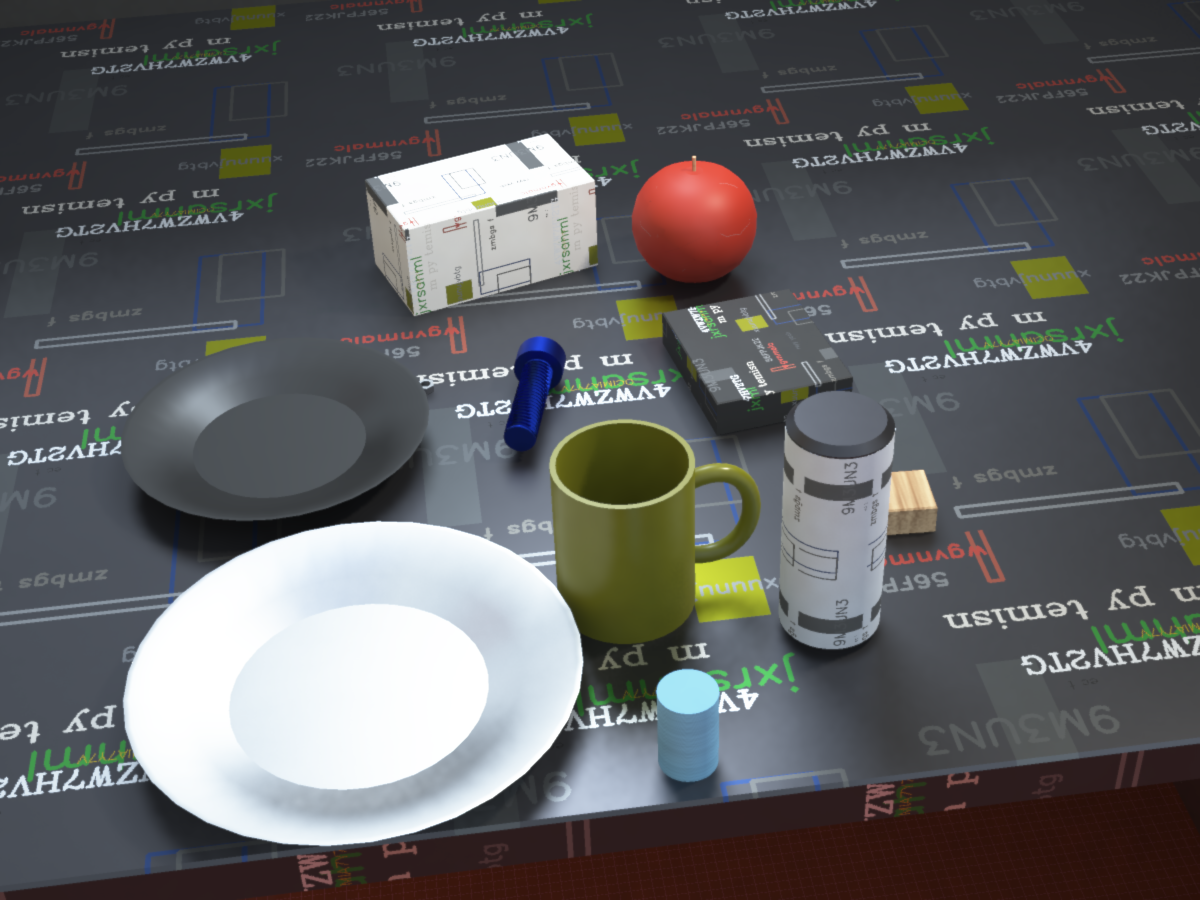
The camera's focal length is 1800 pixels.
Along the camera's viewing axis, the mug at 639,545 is 90.5 centimetres out.
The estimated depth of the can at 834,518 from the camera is 87.7 centimetres.
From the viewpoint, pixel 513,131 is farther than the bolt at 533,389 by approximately 32.1 centimetres.
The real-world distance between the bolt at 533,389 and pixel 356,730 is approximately 27.4 centimetres.
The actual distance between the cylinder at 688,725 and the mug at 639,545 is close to 10.4 centimetres.
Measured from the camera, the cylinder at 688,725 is 84.4 centimetres away.
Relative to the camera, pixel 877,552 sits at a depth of 90.2 centimetres.
